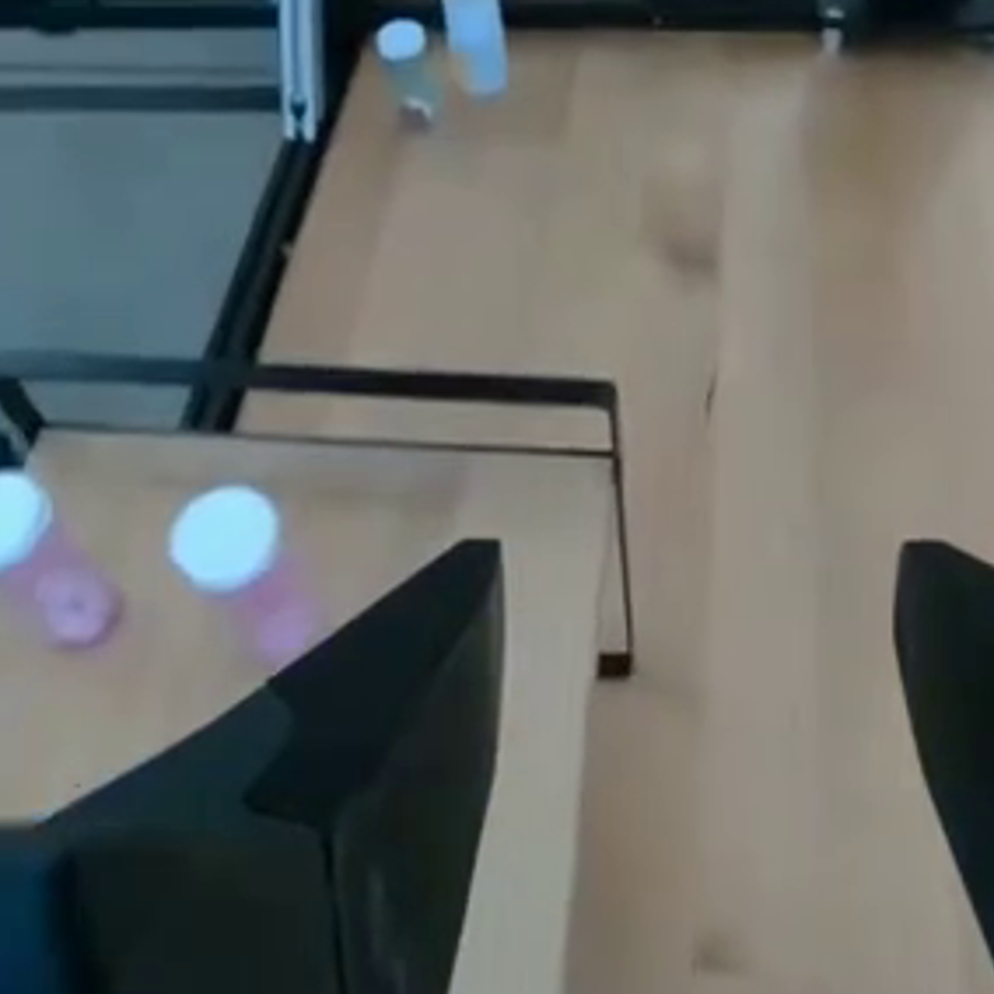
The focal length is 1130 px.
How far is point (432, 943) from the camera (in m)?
0.09
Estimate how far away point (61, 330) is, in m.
1.71
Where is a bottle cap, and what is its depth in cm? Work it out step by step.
Pixel: (229, 519)
Edges: (169, 540), (278, 540)
Size in pixels = 278 − 169 = 109 px
Real size ≈ 2.8 cm
Depth = focal length × real size ÷ size in pixels = 1130 × 2.8 ÷ 109 = 29.0 cm
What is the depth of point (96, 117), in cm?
200.2
